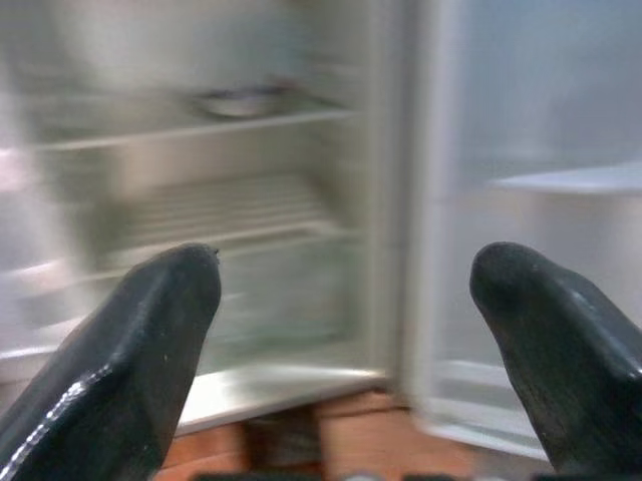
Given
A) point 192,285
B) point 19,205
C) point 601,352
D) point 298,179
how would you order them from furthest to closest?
point 298,179
point 19,205
point 192,285
point 601,352

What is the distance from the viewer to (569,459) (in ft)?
0.231

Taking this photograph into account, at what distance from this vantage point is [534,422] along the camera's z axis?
0.080 meters

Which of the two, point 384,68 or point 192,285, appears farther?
point 384,68

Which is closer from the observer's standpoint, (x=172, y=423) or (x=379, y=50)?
(x=172, y=423)

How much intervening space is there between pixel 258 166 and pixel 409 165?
429 mm

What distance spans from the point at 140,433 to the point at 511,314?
0.073 m

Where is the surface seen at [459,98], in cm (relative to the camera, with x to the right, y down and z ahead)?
(11.6, -11.7, 34.6)

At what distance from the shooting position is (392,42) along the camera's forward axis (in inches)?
15.46

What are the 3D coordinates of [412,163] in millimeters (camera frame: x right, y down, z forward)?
(101, -83, 459)

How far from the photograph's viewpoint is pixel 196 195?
74.3 cm

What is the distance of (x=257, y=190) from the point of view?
0.749 metres

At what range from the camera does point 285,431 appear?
835mm

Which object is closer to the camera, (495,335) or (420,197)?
(495,335)

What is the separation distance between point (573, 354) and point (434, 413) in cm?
49.0

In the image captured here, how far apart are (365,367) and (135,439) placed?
645 millimetres

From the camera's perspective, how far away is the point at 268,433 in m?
0.829

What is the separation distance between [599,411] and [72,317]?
0.551m

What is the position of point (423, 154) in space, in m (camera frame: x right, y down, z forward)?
(0.095, -0.078, 0.385)

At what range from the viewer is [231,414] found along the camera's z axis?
62.7cm

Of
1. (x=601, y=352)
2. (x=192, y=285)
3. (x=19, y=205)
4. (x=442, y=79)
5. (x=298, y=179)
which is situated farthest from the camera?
(x=298, y=179)

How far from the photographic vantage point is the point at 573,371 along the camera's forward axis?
6.7 cm

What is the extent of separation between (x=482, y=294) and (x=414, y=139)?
37.4cm
